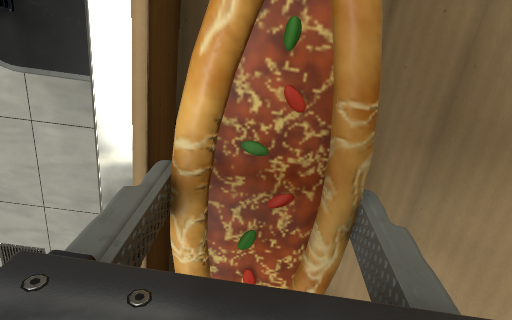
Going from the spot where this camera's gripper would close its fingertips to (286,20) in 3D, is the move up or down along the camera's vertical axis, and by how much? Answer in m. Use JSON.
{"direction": "up", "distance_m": 0.067}

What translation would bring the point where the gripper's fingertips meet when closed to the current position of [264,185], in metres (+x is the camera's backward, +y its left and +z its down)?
(0.013, 0.000, -0.005)

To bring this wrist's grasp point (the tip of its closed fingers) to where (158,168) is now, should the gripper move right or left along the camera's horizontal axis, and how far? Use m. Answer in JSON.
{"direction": "left", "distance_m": 0.046}

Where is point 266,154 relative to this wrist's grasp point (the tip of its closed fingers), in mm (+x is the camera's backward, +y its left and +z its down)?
(21, -1, -18)

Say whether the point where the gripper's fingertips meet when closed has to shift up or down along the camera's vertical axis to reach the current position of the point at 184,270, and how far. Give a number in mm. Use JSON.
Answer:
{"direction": "down", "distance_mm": 37}

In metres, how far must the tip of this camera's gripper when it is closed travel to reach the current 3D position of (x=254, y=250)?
0.03

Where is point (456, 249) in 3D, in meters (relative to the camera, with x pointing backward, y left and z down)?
(-0.188, -0.111, 0.050)

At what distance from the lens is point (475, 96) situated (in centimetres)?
17.0

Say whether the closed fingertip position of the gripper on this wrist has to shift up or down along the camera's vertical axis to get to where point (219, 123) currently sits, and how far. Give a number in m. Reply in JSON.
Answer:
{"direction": "up", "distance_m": 0.031}

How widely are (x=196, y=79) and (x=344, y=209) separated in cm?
8.1

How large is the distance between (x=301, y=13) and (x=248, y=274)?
11.9 centimetres

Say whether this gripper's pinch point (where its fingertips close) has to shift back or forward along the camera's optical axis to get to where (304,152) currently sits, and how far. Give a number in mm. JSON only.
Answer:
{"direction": "back", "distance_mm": 20}

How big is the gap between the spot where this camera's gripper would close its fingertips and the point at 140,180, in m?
0.08

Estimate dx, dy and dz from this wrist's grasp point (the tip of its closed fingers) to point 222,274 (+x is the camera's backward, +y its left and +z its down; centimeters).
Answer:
(-0.7, 2.1, 4.1)

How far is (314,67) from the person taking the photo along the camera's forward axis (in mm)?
129

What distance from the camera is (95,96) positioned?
0.23 meters

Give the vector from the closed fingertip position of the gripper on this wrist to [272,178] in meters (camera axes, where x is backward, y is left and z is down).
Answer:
(0.015, -0.003, -0.008)

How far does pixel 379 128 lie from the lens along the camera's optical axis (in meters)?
0.21

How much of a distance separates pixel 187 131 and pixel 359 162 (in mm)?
70

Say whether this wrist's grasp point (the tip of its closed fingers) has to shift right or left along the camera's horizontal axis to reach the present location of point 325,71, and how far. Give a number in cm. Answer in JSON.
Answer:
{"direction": "right", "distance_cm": 2.3}
